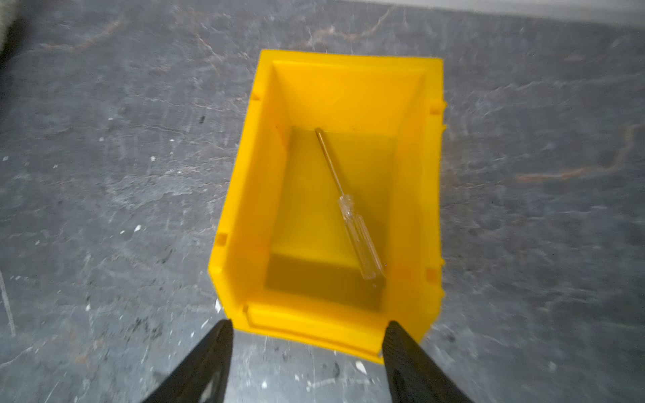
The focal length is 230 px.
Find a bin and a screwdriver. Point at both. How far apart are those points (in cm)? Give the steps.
Bin: pixel (415, 175), depth ≈ 13.3 cm
Screwdriver: pixel (348, 205), depth ≈ 20.1 cm
Offset in the image plane ≈ 3.5 cm
Depth offset = 20.1 - 13.3 = 6.8 cm
Straight-line distance = sqrt(offset in the image plane^2 + depth offset^2) = sqrt(3.5^2 + 6.8^2) = 7.6 cm
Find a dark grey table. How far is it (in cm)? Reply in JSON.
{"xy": [104, 175], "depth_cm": 24.3}
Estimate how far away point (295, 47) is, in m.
0.256
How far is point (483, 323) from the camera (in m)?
0.174
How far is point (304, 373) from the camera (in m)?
0.179
